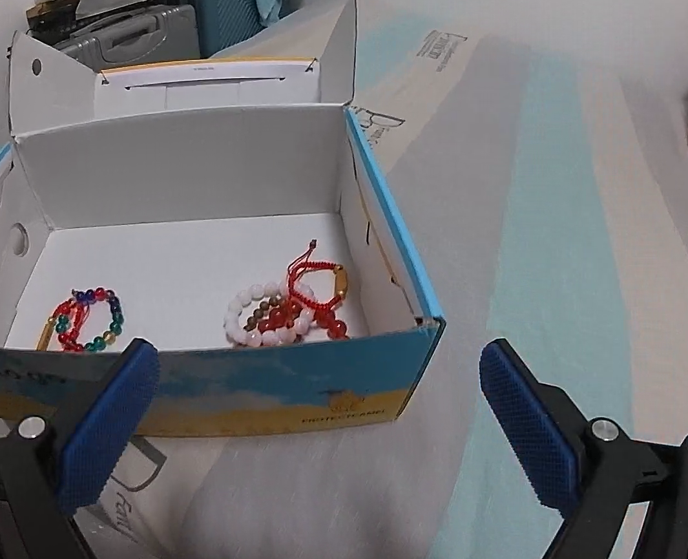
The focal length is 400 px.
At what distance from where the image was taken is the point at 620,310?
0.325 m

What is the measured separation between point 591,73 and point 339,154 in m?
0.976

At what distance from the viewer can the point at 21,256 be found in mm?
293

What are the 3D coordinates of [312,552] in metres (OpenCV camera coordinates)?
(-0.016, 0.165, 0.197)

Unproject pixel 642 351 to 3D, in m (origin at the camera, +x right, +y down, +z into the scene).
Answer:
(0.277, 0.075, 0.290)

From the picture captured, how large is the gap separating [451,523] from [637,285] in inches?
12.53

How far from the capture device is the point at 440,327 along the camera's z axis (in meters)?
0.181

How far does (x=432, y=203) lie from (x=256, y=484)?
1.093 ft

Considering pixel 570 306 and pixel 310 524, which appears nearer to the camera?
pixel 310 524

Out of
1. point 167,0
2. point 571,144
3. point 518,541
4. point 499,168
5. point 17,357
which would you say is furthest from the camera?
point 167,0

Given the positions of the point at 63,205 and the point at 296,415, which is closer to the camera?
the point at 296,415

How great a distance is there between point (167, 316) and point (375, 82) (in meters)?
0.615

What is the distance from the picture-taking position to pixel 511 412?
0.093 meters

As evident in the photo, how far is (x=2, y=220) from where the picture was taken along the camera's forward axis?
10.24 inches

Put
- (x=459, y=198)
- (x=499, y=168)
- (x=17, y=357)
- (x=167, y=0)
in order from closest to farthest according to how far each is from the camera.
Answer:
(x=17, y=357)
(x=459, y=198)
(x=499, y=168)
(x=167, y=0)

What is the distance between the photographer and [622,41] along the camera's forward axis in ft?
2.659

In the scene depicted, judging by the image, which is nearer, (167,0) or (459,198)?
(459,198)

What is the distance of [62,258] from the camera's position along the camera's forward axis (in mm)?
327

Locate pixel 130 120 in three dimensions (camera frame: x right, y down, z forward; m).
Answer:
(-0.185, -0.134, 0.289)

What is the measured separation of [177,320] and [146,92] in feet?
1.228

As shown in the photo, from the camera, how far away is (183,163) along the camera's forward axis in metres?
0.330

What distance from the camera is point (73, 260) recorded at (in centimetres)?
32.7

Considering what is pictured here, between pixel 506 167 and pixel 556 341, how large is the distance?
29.4 centimetres
